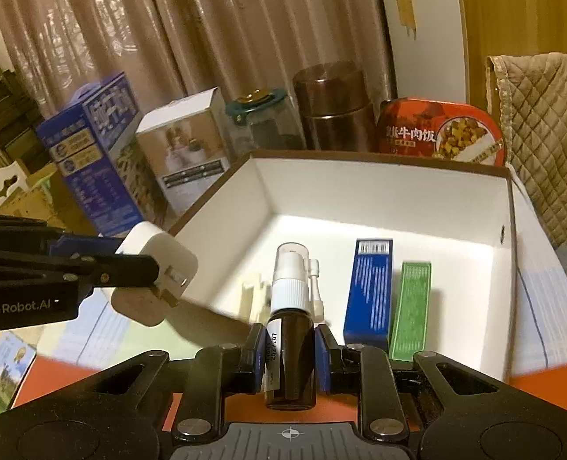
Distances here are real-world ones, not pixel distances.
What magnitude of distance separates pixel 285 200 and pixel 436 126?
0.257 meters

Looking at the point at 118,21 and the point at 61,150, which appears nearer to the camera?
the point at 61,150

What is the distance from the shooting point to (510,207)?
0.260 meters

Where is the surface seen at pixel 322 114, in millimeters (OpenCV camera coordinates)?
(54, -163, 442)

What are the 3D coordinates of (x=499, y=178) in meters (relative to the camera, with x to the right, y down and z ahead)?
(0.230, -0.060, 0.296)

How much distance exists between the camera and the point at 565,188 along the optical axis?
0.481m

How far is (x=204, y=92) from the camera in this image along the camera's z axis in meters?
0.527

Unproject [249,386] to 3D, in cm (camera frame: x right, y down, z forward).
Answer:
(-1.1, 4.7, 9.1)

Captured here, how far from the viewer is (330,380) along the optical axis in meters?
0.090

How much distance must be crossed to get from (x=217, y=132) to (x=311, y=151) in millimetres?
172

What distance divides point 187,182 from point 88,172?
0.171 m

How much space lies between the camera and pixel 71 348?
0.409 meters

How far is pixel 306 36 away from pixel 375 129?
92.6 cm

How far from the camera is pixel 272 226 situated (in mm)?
501

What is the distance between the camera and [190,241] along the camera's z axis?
0.379 m

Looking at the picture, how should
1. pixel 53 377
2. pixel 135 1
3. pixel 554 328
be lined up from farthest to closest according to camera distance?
pixel 135 1 → pixel 53 377 → pixel 554 328

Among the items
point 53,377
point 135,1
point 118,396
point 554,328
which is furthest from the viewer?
point 135,1

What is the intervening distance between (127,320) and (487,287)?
47.7cm

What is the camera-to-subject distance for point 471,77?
464mm

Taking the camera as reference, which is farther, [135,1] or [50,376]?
[135,1]

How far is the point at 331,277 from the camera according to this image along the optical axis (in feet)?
1.297

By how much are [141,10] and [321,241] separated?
4.485 feet

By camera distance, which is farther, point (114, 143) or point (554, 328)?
point (114, 143)
